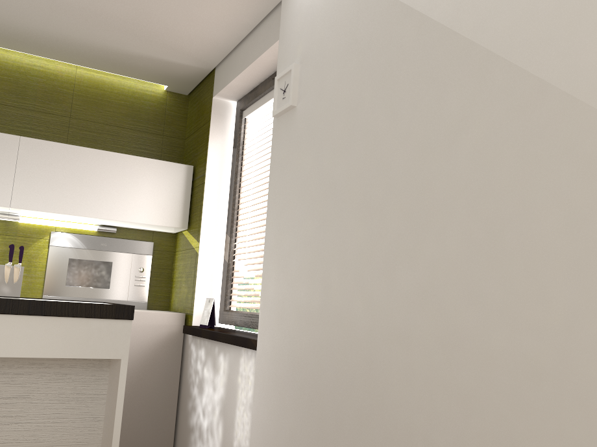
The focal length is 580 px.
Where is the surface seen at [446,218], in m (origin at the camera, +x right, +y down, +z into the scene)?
(0.37, -0.01, 1.45)

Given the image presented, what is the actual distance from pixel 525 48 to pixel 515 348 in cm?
66

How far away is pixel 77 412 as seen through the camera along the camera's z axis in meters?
2.21

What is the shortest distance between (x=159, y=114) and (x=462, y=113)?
121 inches

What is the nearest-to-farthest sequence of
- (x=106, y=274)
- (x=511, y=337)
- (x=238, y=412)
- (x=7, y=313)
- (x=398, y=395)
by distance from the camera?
1. (x=511, y=337)
2. (x=398, y=395)
3. (x=7, y=313)
4. (x=238, y=412)
5. (x=106, y=274)

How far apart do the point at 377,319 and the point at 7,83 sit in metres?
3.15

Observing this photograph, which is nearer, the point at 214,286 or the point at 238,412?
the point at 238,412

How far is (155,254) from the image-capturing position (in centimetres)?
402

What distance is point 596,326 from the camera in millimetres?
1055

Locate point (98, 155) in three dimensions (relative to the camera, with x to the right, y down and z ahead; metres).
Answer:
(-1.24, -0.42, 3.58)

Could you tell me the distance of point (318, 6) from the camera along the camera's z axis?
225 cm

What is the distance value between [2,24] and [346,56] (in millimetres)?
2345

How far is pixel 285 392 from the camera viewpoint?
2.10 metres

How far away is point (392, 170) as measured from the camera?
1.68 metres

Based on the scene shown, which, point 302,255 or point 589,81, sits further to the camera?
point 302,255

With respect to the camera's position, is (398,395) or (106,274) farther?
(106,274)

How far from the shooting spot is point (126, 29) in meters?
3.26

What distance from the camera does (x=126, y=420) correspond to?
3.38 m

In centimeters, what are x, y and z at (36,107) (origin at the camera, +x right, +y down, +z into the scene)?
(-172, -76, 375)

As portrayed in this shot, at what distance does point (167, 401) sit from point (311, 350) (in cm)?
186

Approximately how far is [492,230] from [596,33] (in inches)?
17.9

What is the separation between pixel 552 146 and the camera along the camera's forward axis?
119 cm

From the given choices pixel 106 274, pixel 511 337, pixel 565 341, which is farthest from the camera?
pixel 106 274
